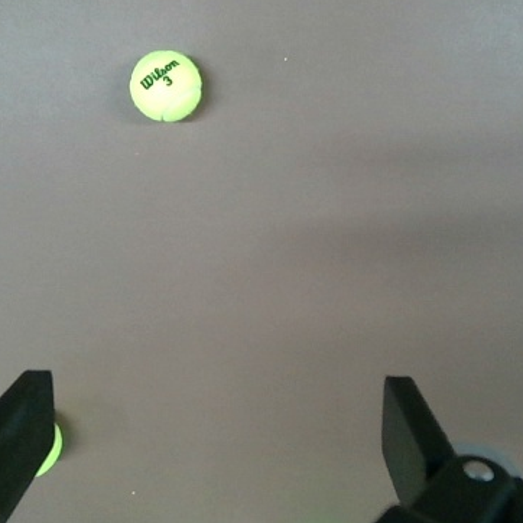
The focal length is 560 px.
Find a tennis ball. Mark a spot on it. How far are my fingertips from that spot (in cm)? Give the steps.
Where the fingertips would meet: pixel (219, 407), depth ≈ 16.4 cm
Tennis ball: pixel (165, 87), depth ≈ 51.8 cm
Forward = object depth − fingertip depth = 51.8 − 16.4 = 35.4 cm
Right of the fingertips ≈ -7.2 cm
Down from the fingertips ≈ -16.2 cm
Distance = √(forward² + right² + down²) = √(35.4² + (-7.2)² + (-16.2)²) = 39.6 cm
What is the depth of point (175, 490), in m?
0.661
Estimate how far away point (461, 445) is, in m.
0.657
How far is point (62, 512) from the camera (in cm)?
66.5
